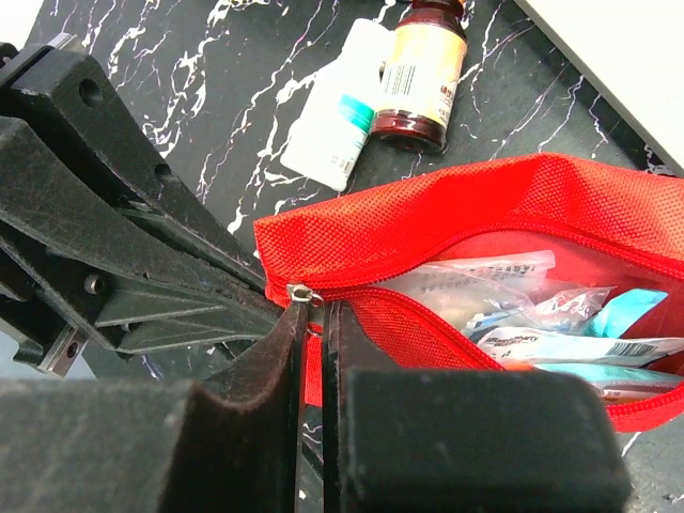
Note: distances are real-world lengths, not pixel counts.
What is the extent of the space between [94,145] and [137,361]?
1.010 ft

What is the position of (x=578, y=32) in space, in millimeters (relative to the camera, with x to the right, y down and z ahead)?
(130, -125, 229)

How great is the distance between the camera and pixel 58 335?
0.159 m

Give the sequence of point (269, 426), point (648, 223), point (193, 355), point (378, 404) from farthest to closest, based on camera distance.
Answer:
point (193, 355), point (648, 223), point (269, 426), point (378, 404)

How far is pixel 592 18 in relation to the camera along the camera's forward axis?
0.226 metres

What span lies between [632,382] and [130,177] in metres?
0.178

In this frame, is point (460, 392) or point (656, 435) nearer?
point (460, 392)

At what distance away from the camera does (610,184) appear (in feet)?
0.422

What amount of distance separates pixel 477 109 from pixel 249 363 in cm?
22.5

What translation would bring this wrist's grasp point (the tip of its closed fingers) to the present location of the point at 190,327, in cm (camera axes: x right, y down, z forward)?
(-5.5, 1.1, 2.5)

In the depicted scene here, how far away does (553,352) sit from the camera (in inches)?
5.77

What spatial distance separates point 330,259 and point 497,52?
0.197 m

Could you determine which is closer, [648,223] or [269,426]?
[269,426]

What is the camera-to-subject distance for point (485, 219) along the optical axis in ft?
0.474

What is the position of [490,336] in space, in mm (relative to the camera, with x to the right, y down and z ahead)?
(54, 28, 153)

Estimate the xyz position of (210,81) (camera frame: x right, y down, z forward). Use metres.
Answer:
(-0.111, -0.150, 0.350)

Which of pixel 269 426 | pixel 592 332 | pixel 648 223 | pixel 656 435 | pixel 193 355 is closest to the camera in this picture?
pixel 269 426

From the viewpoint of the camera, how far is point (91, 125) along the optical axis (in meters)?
0.120

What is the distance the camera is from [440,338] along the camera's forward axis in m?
0.142

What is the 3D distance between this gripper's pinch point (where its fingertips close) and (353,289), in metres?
0.015

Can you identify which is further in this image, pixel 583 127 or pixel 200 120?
pixel 200 120

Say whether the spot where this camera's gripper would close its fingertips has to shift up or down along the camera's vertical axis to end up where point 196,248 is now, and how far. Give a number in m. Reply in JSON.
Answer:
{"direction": "up", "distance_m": 0.021}

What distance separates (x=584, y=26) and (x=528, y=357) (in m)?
0.193

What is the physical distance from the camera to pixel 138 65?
1.276ft

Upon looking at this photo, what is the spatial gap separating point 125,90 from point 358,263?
0.375 metres

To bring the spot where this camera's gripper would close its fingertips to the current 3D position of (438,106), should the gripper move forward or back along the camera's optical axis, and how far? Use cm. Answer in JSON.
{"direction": "forward", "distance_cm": 8.0}

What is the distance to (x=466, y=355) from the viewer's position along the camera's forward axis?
139mm
